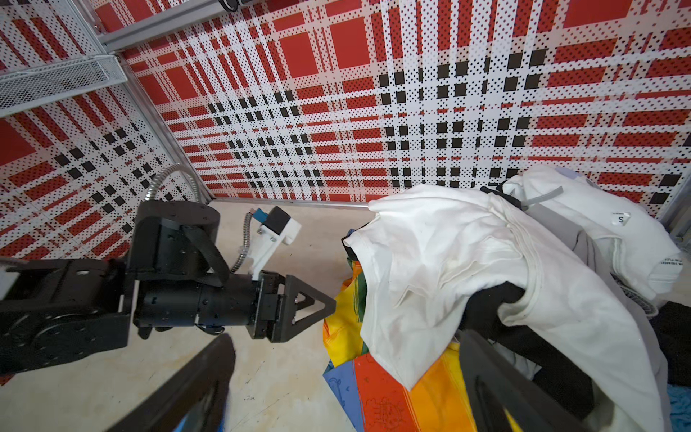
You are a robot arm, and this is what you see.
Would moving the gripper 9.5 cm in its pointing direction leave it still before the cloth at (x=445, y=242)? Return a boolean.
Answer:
true
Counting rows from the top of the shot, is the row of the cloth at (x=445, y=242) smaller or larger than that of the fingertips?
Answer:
smaller
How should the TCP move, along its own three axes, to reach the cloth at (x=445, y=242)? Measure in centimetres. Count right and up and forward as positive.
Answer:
13.1, -9.1, 20.5
